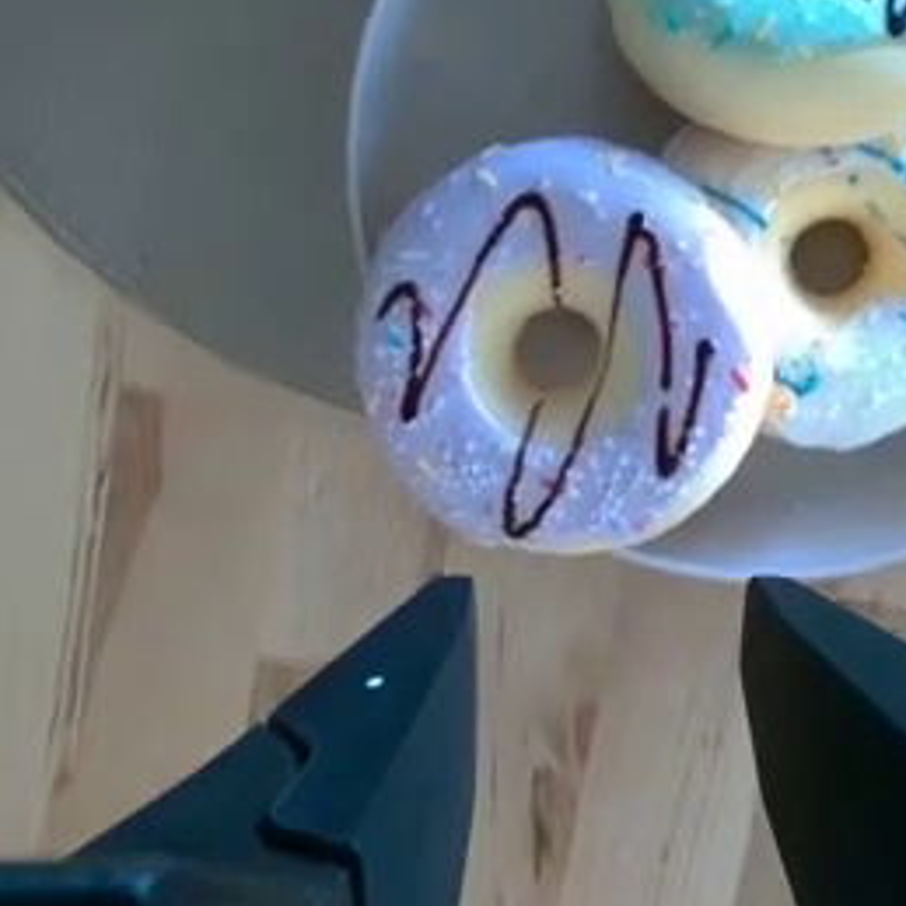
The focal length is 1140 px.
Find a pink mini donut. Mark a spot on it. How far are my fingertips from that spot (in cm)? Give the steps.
Where the fingertips would meet: at (624, 625), depth ≈ 10.9 cm
Pink mini donut: at (564, 348), depth ≈ 22.7 cm
Forward = object depth - fingertip depth = 22.7 - 10.9 = 11.8 cm
Right of the fingertips ≈ 0.0 cm
Down from the fingertips ≈ -3.5 cm
Total distance = √(forward² + right² + down²) = √(11.8² + 0.0² + (-3.5)²) = 12.3 cm
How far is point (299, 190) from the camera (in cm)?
27.7
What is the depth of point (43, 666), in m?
0.30
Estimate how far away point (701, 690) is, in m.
0.29
